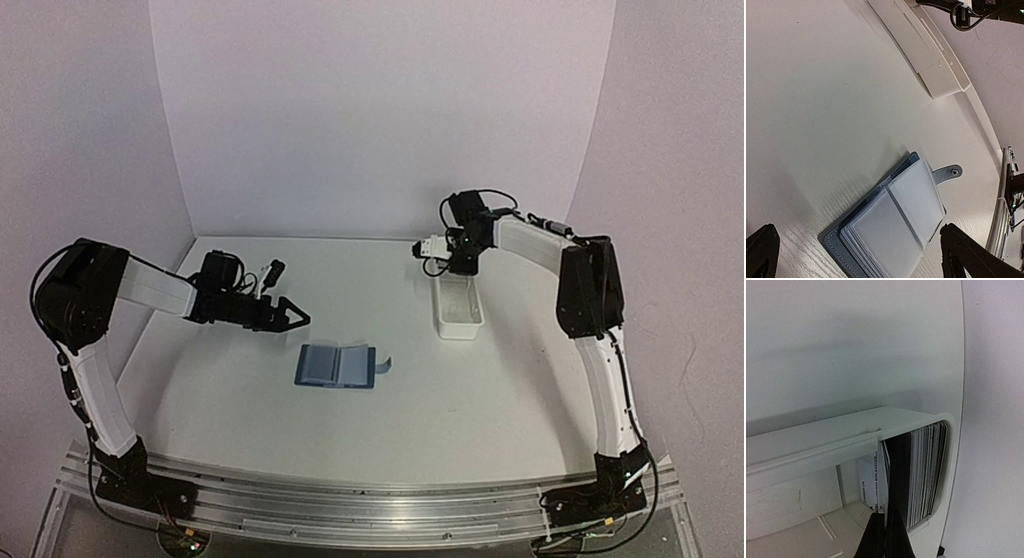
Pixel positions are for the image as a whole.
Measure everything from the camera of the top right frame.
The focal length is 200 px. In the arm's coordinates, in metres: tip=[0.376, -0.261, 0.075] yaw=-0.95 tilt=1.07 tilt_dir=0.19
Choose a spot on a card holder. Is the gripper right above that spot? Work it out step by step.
Card holder: pixel (899, 216)
Spot straight below the gripper: (806, 234)
Offset right in the picture ≈ 0.094 m
Offset up in the picture ≈ 0.020 m
Picture right, in the arm's axes = (cos(yaw), sin(yaw)) = (cos(-0.95), sin(-0.95)) = (0.582, -0.813)
Picture up, in the arm's axes = (-sin(yaw), cos(yaw)) = (0.813, 0.582)
Move = offset right × picture right + offset up × picture up = 0.094 × (0.582, -0.813) + 0.020 × (0.813, 0.582) = (0.071, -0.065) m
Goal = tip + move = (0.376, -0.261) + (0.071, -0.065) = (0.447, -0.326) m
Distance to move = √(0.071² + (-0.065)²) = 0.096 m
Lined up (within 0.02 m)? 0.096 ≥ 0.02, so no
